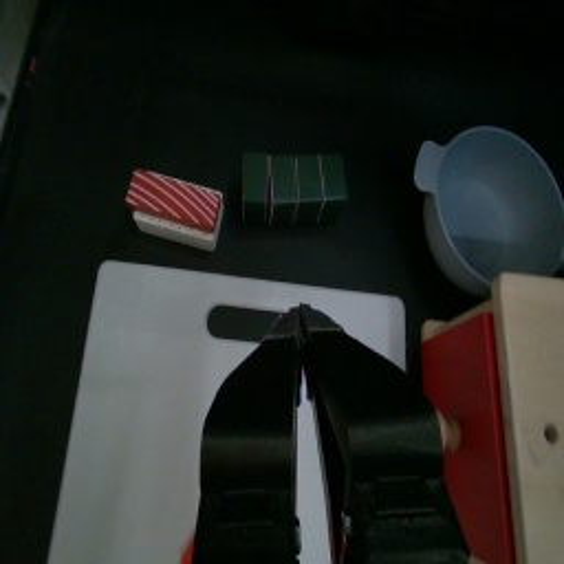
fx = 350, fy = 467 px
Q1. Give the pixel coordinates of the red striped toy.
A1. (177,203)

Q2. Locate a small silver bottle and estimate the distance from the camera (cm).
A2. The camera can't see the small silver bottle from here.

